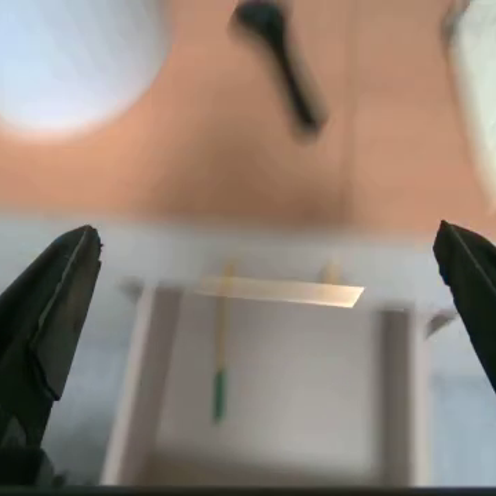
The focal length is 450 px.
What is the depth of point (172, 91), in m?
0.35
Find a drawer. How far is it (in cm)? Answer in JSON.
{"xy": [323, 426], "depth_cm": 61.2}
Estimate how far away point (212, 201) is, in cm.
31.5
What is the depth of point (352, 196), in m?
0.31
